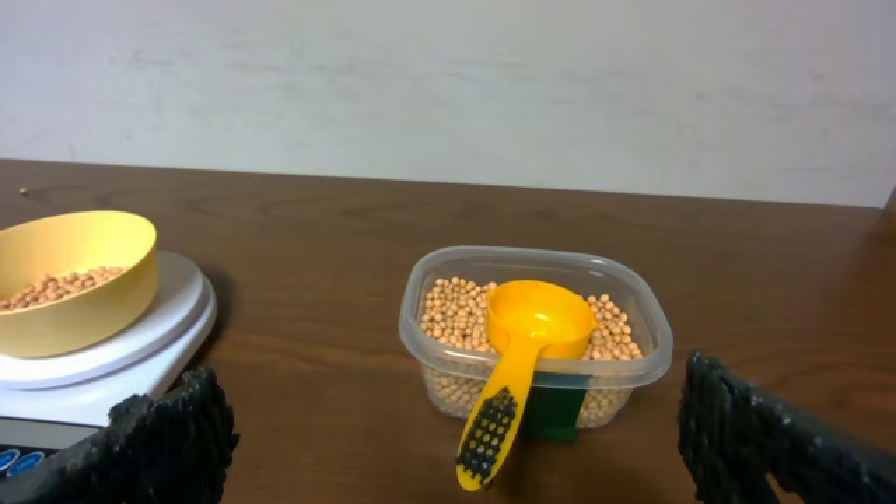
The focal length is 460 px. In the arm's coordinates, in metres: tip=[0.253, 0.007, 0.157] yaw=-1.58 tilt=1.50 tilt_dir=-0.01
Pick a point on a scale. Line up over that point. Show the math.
Scale: at (60, 391)
Where the gripper would land: below the picture
Gap right in the picture ≈ -0.228 m
Gap up in the picture ≈ 0.127 m
Picture right, in the arm's axes = (cos(yaw), sin(yaw)) = (cos(-1.58), sin(-1.58)) = (-0.009, -1.000)
Picture up, in the arm's axes = (-sin(yaw), cos(yaw)) = (1.000, -0.009)
Move = gap right · picture right + gap up · picture up = -0.228 · (-0.009, -1.000) + 0.127 · (1.000, -0.009) = (0.129, 0.227) m
Goal = tip + move = (0.253, 0.007) + (0.129, 0.227) = (0.382, 0.234) m
Distance to move = √(0.129² + 0.227²) = 0.261 m
Lined up before the move (within 0.02 m)? 0.261 ≥ 0.02, so no
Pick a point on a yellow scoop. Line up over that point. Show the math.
Yellow scoop: at (542, 322)
Where the gripper would land: below the picture
Gap right in the picture ≈ 0.063 m
Gap up in the picture ≈ 0.161 m
Picture right, in the arm's axes = (cos(yaw), sin(yaw)) = (cos(-1.58), sin(-1.58)) = (-0.009, -1.000)
Picture up, in the arm's axes = (-sin(yaw), cos(yaw)) = (1.000, -0.009)
Move = gap right · picture right + gap up · picture up = 0.063 · (-0.009, -1.000) + 0.161 · (1.000, -0.009) = (0.160, -0.064) m
Goal = tip + move = (0.253, 0.007) + (0.160, -0.064) = (0.413, -0.057) m
Distance to move = √(0.160² + (-0.064)²) = 0.172 m
Lined up before the move (within 0.02 m)? 0.172 ≥ 0.02, so no
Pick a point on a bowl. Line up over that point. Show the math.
Bowl: at (86, 240)
Where the gripper would land: below the picture
Gap right in the picture ≈ -0.265 m
Gap up in the picture ≈ 0.226 m
Picture right, in the arm's axes = (cos(yaw), sin(yaw)) = (cos(-1.58), sin(-1.58)) = (-0.009, -1.000)
Picture up, in the arm's axes = (-sin(yaw), cos(yaw)) = (1.000, -0.009)
Move = gap right · picture right + gap up · picture up = -0.265 · (-0.009, -1.000) + 0.226 · (1.000, -0.009) = (0.228, 0.263) m
Goal = tip + move = (0.253, 0.007) + (0.228, 0.263) = (0.481, 0.270) m
Distance to move = √(0.228² + 0.263²) = 0.348 m
Lined up before the move (within 0.02 m)? 0.348 ≥ 0.02, so no
